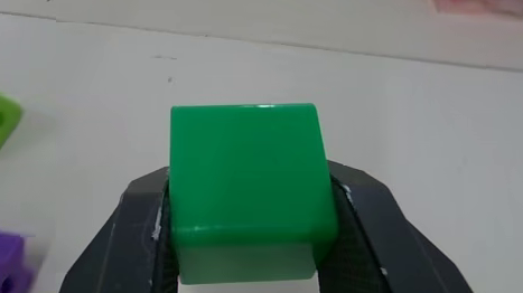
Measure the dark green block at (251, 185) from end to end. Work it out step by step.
Physical size: about 3.5 cm
Edge pixels: (248, 106), (256, 280)
Size in pixels = sqrt((256 - 248)^2 + (280 - 106)^2) = 174 px
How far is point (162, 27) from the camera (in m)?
0.253
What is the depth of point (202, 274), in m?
0.086
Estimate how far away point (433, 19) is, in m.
0.264
